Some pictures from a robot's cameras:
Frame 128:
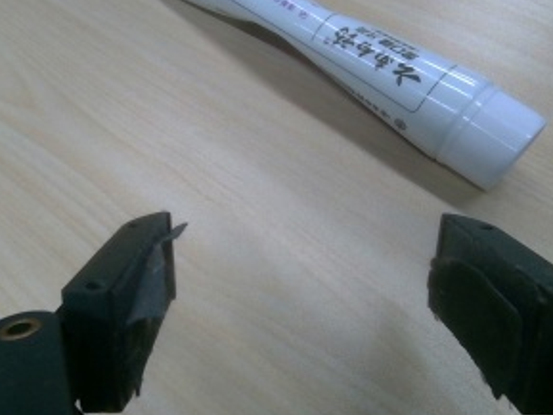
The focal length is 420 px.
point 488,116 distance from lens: 12.7 cm
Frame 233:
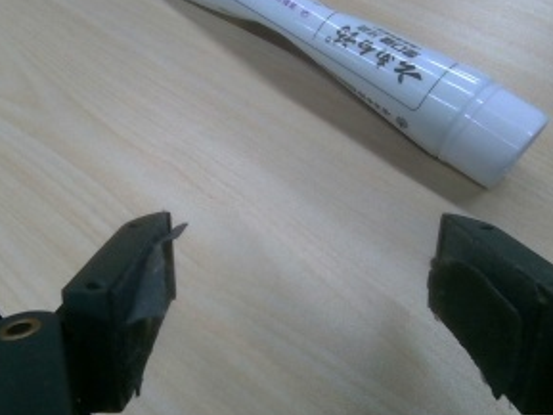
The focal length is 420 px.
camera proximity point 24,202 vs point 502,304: point 502,304
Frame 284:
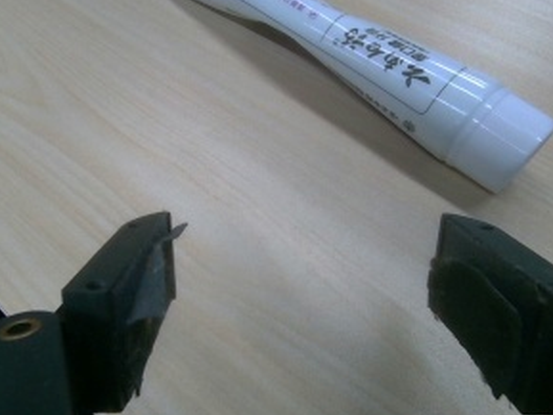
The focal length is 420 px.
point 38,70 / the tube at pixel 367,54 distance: 14.7 cm
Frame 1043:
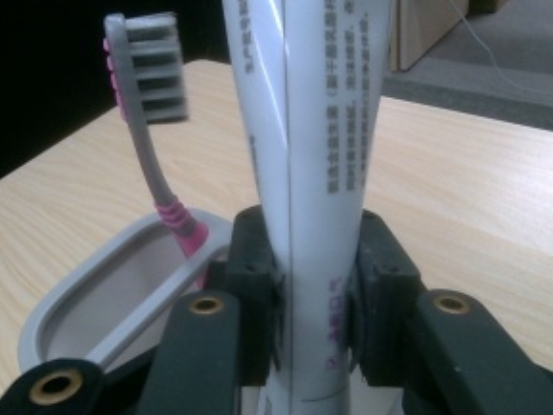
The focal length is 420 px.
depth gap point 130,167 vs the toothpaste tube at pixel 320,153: 32.3 cm
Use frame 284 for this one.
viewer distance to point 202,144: 16.4 cm
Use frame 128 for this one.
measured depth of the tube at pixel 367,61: 13.9 cm
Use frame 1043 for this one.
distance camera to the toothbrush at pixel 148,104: 11.0 cm
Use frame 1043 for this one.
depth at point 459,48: 173.7 cm
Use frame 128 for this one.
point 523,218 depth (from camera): 14.4 cm
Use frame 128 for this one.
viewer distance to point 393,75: 13.5 cm
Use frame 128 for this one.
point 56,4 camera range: 20.4 cm
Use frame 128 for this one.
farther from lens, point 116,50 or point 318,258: point 116,50
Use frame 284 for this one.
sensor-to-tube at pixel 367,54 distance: 14.0 cm
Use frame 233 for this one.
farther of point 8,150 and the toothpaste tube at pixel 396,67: point 8,150
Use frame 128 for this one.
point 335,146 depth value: 16.0 cm
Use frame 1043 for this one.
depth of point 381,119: 37.4 cm
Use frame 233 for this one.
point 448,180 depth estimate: 15.1 cm
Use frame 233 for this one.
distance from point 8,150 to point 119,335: 13.9 cm
